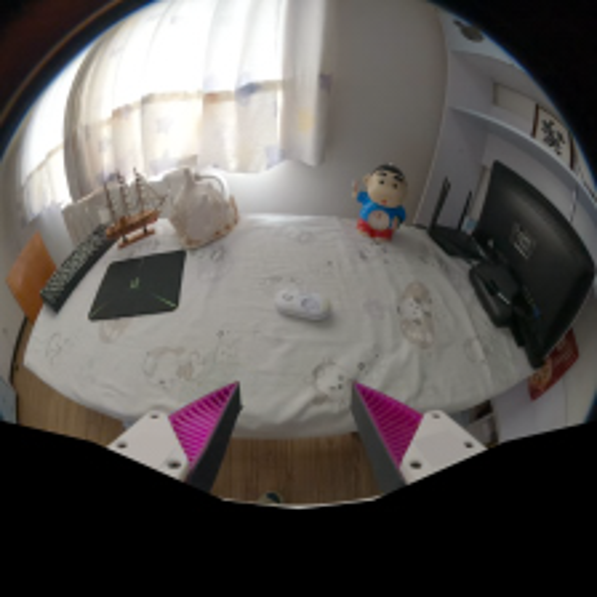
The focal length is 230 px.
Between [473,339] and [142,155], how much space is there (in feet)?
3.89

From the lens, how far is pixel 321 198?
902 millimetres

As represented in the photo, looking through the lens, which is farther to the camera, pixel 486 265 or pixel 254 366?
pixel 486 265

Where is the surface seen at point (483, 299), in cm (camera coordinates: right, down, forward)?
(51.8, 0.7, 49.8)

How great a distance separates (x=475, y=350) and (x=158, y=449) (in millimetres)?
582

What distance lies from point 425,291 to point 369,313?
0.19 m

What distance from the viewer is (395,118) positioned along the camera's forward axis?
62.0 cm

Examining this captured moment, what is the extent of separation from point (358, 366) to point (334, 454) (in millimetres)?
817

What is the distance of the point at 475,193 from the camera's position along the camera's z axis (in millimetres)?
771

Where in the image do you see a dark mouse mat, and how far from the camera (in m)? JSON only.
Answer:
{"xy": [139, 283], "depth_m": 0.448}

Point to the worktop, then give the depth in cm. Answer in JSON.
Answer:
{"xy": [254, 361], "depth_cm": 36.8}

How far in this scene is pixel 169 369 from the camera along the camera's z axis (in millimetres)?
333

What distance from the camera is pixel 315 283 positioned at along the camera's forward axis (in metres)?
0.50

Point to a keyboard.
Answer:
(81, 259)

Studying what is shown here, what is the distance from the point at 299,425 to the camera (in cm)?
31.0

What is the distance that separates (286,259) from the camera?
551 millimetres

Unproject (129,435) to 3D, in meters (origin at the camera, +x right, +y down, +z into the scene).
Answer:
(-0.076, 0.062, 0.067)

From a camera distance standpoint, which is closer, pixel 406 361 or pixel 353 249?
pixel 406 361

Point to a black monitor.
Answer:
(537, 259)

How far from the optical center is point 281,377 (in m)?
0.35

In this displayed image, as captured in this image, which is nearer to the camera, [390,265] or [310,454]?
[390,265]
